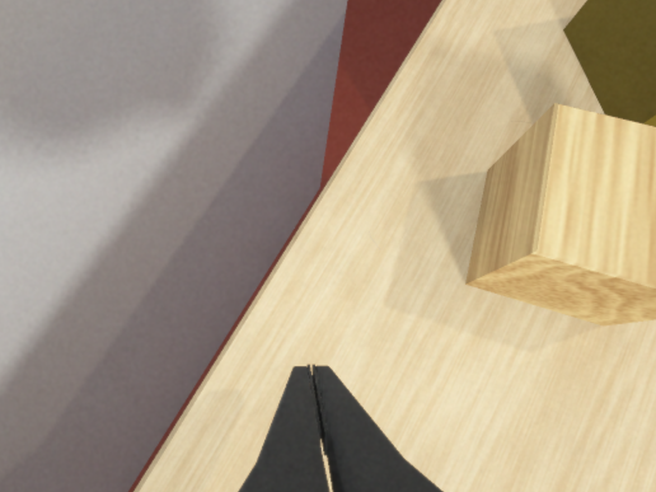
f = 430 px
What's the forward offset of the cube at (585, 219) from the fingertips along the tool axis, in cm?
Still 0.7 centimeters.

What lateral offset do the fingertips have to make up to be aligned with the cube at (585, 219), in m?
That's 0.079 meters right.

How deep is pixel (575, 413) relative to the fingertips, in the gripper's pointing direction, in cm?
2.6 centimeters more.

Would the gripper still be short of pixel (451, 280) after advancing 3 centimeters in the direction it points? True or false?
True.

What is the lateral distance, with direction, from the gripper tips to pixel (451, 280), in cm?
Something like 6.0 centimeters right.

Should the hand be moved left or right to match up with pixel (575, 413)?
Right, that's it.

